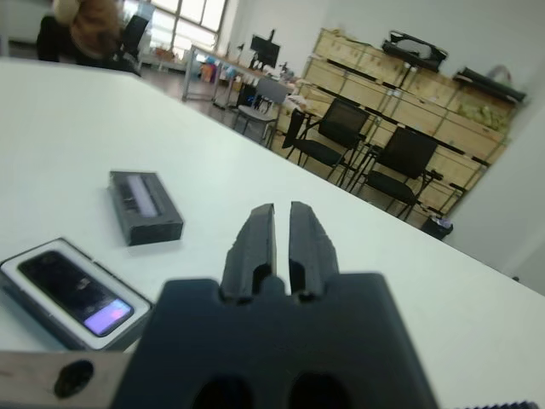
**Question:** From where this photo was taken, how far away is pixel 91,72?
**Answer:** Roughly 72.4 cm

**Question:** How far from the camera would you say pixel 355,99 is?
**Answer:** Roughly 287.8 cm

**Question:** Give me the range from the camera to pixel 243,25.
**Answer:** Roughly 401.4 cm

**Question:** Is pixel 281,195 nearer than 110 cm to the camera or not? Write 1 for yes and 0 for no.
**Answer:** 1

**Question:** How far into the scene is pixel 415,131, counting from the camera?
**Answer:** Roughly 251.7 cm

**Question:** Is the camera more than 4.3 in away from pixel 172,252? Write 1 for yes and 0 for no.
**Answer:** 1

